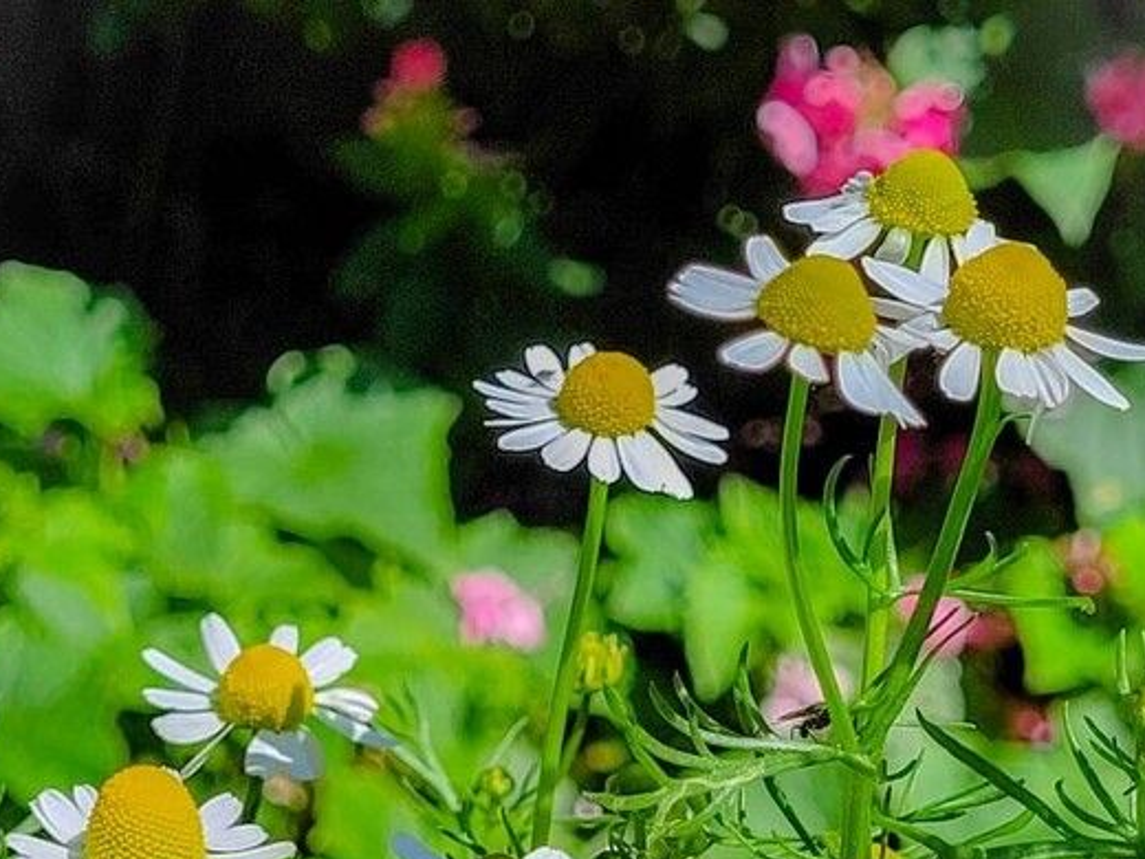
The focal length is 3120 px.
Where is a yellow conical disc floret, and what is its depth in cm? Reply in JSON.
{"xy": [144, 831], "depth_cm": 23.5}
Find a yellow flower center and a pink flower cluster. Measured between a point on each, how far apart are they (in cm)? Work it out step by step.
Yellow flower center: pixel (1007, 300), depth ≈ 22.8 cm
Pink flower cluster: pixel (851, 115), depth ≈ 53.8 cm
Difference in the image plane ≈ 7.1 cm
Depth difference = 53.8 - 22.8 = 31.0 cm
Total distance = √(difference in the image plane² + depth difference²) = √(7.1² + 31.0²) = 31.8 cm
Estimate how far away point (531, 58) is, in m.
0.631
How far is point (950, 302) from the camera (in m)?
0.230
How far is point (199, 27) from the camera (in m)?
0.651
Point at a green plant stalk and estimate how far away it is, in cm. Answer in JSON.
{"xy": [566, 659], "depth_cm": 24.3}
